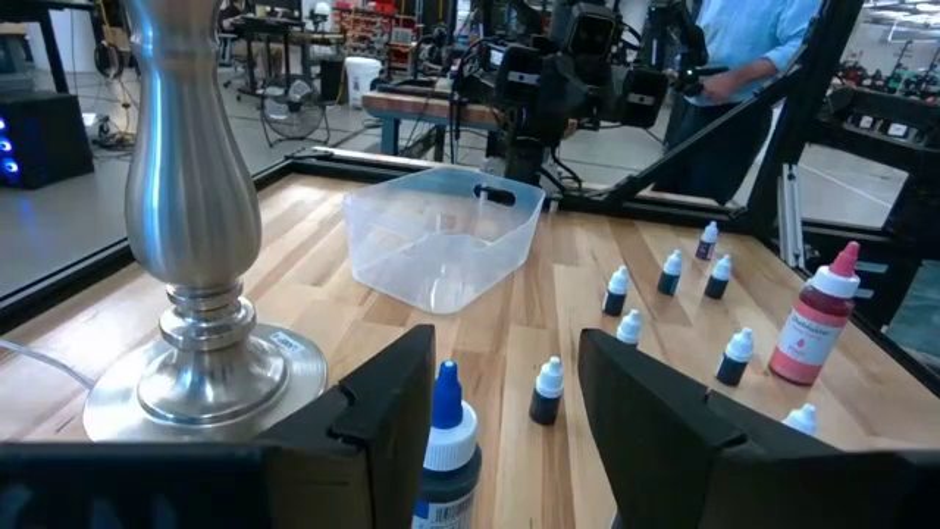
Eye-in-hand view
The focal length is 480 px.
1. Would moving the gripper leftward in the image take it from the white cap at [550, 381] toward the bottle at [817, 321]?
No
2. Suppose the white cap at [550, 381] is moved to where the bottle at [817, 321] now sits. Which way does it go in the image, right or left?
Right
